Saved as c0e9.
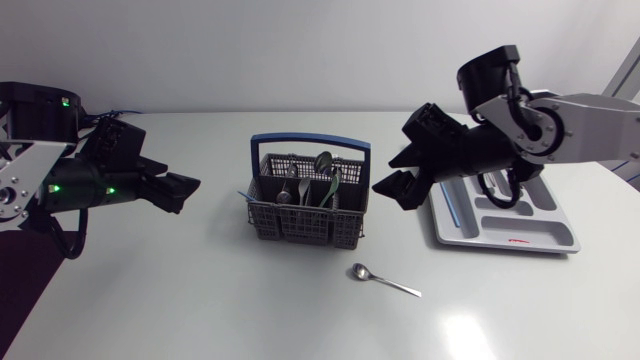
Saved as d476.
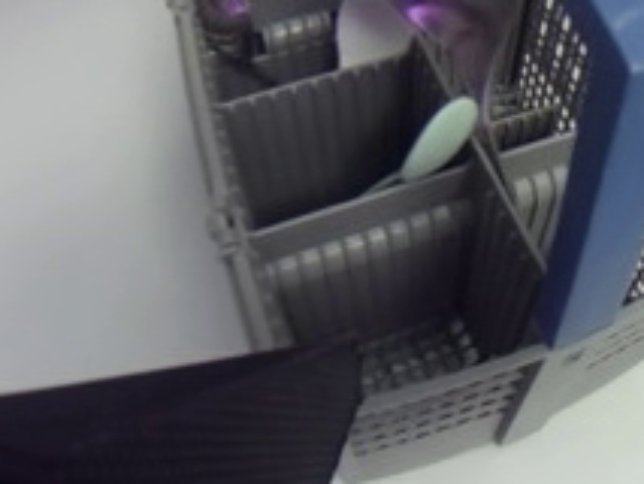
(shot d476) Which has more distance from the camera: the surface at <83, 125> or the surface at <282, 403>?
The surface at <83, 125>.
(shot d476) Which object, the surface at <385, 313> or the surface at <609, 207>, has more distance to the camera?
The surface at <385, 313>.
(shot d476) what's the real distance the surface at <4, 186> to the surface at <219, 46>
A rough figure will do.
18 cm.
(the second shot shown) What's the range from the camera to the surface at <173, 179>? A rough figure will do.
34 cm.
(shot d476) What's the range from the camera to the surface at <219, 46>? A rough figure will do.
26 cm.
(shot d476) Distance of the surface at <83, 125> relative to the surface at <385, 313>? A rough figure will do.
22 cm.
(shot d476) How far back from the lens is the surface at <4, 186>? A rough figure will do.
36 cm.
